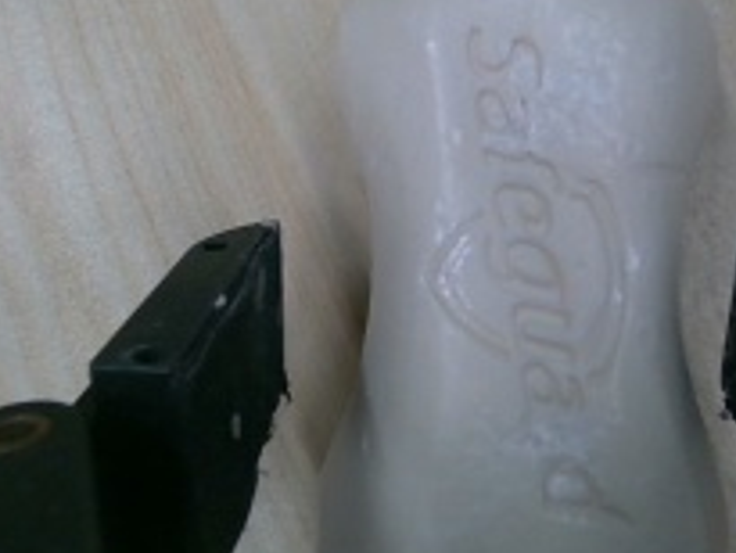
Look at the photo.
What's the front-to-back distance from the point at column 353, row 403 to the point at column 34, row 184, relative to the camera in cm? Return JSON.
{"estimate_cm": 2.3}
